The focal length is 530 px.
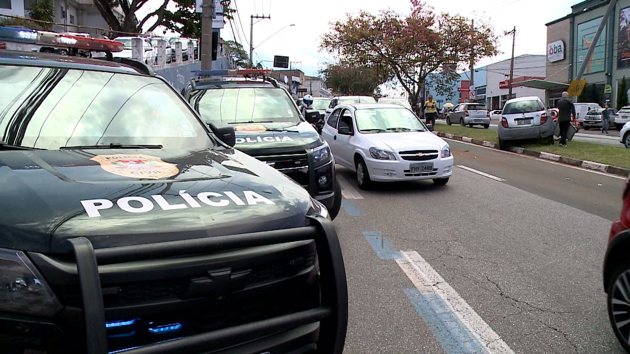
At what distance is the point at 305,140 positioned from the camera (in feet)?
20.8

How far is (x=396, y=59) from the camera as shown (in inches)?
1310

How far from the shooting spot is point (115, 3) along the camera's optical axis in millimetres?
34844

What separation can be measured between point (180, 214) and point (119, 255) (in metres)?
0.34

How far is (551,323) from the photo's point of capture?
3975mm

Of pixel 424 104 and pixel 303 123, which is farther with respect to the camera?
pixel 424 104

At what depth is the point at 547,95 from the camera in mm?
47531

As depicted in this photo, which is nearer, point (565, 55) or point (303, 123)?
point (303, 123)

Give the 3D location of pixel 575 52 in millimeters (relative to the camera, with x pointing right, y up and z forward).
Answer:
(21413, 10254, 43438)

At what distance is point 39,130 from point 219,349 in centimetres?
189

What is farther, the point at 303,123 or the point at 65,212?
the point at 303,123

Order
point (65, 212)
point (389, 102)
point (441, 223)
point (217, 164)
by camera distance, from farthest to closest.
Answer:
point (389, 102)
point (441, 223)
point (217, 164)
point (65, 212)

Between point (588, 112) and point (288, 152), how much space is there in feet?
100

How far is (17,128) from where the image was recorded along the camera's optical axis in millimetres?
3047

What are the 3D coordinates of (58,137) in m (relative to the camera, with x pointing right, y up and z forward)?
(-1.53, 0.24, 3.14)

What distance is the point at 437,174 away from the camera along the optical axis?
9.49 metres

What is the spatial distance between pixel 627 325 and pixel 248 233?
262 cm

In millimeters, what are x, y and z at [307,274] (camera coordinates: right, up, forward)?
(-32, -445, 2412)

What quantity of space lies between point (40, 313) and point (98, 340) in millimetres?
242

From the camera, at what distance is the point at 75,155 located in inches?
113

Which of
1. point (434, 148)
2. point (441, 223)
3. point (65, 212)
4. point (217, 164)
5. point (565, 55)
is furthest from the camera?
point (565, 55)

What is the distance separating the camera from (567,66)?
4450 centimetres

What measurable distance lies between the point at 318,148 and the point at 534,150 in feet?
38.6
